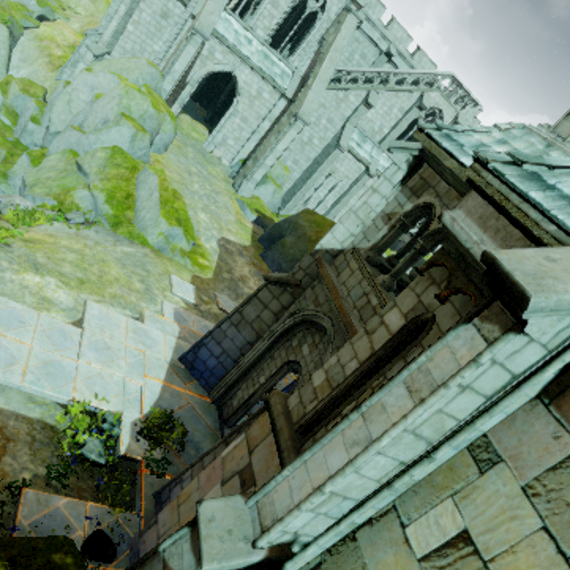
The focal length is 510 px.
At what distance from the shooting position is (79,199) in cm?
1945

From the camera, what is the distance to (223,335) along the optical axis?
13253mm

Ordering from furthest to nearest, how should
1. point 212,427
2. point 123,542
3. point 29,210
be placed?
point 29,210, point 212,427, point 123,542

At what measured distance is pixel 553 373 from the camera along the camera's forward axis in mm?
4501

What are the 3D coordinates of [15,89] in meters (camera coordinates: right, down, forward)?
(-15.22, -10.94, 29.12)

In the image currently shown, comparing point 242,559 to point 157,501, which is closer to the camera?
point 242,559

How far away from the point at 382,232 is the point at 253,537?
23.7 feet

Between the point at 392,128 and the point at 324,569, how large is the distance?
3483cm

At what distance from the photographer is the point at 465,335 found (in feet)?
15.2

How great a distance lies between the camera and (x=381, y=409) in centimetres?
498

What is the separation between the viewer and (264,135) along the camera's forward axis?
3323 cm

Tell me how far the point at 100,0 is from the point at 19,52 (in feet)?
52.3

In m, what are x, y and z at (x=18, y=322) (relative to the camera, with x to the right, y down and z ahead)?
(-5.85, 0.86, 11.03)

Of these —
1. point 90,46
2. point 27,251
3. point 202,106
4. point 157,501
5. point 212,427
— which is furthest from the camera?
point 202,106

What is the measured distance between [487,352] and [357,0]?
31042 millimetres

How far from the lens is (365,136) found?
36.2m

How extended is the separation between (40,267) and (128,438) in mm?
5425

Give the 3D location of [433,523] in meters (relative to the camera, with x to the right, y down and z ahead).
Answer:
(1.45, 2.34, 4.81)

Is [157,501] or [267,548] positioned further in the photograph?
[157,501]

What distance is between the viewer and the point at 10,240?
1408 centimetres

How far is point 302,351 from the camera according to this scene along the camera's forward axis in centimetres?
1180

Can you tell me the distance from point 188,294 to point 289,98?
19.3 meters

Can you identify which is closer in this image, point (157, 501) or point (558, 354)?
point (558, 354)
